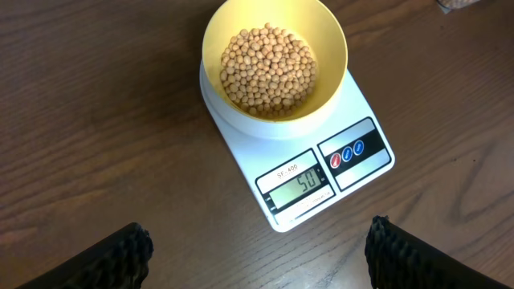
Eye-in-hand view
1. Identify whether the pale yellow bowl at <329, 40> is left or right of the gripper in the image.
Confirmed: right.
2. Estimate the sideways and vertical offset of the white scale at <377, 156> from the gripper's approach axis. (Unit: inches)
The alignment correction needed for the white scale at <377, 156> in gripper coordinates is 4.9 inches right and 2.3 inches down.
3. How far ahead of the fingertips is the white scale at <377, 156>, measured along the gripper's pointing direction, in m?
0.171 metres more.
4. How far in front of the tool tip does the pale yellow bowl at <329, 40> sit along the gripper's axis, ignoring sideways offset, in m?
That'd be 0.176 metres.
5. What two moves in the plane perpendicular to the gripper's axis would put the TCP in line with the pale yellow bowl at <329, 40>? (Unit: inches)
The sideways and vertical offset from the gripper's axis to the pale yellow bowl at <329, 40> is 2.5 inches right and 2.1 inches up.
